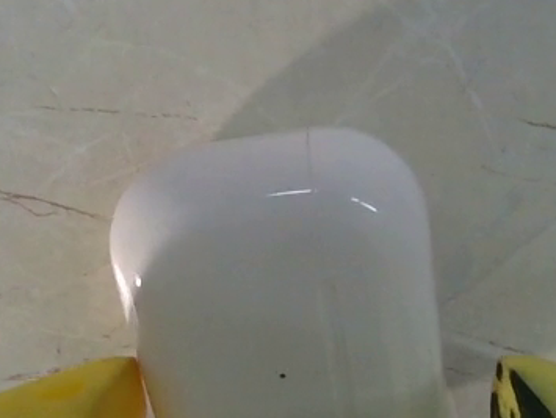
Prompt: What's the camera depth reading for the point at x=539, y=0?
Response: 8 cm

Prompt: Is the point at x=182, y=401 out past 4 cm from the camera?
Response: yes

Prompt: What's the distance between the point at x=182, y=401 and the point at x=163, y=288?
Response: 2 cm

Prompt: whats closer to the camera the point at x=101, y=401 or the point at x=522, y=338
Response: the point at x=101, y=401

Prompt: 5 cm — is the point at x=96, y=403 closer than that to the camera?
Response: no

Prompt: How far does the point at x=163, y=288 lie from the point of view of this shot?
Response: 9 cm

Prompt: Q: distance between the point at x=522, y=338 and the point at x=539, y=0?
Response: 6 cm

